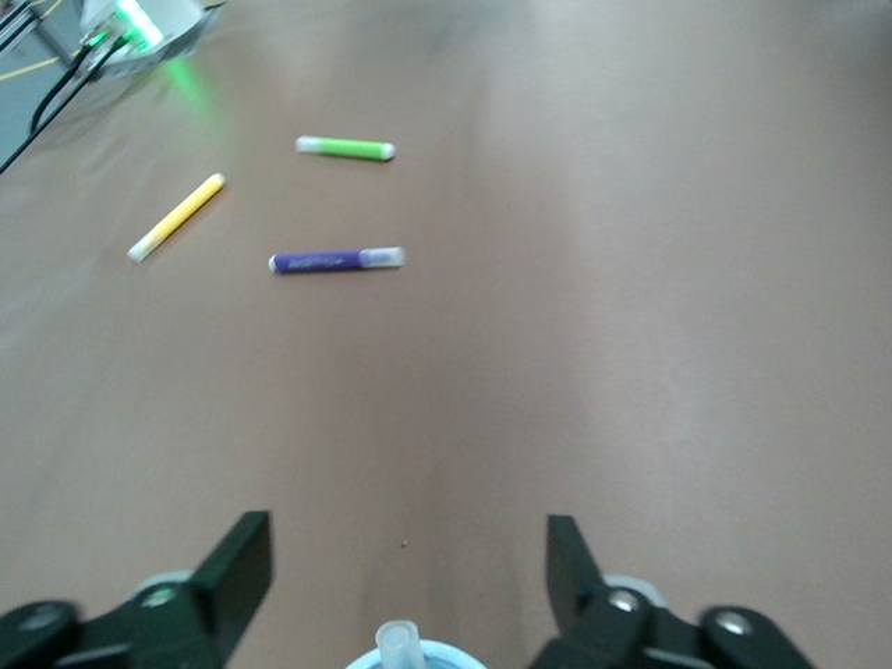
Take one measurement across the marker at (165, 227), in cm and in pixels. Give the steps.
Real size ≈ 13.5 cm
Edge pixels: (131, 258), (222, 176)
Apparent size = √((222 - 131)² + (258 - 176)²) = 122 px
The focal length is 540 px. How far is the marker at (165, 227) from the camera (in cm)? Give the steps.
Depth = focal length · real size / apparent size = 540 · 13.5 / 122 = 59.8 cm
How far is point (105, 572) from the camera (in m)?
0.369
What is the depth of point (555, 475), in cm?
32.0
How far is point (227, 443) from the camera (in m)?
0.403
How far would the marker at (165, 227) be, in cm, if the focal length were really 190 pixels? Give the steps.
Depth = focal length · real size / apparent size = 190 · 13.5 / 122 = 21.0 cm
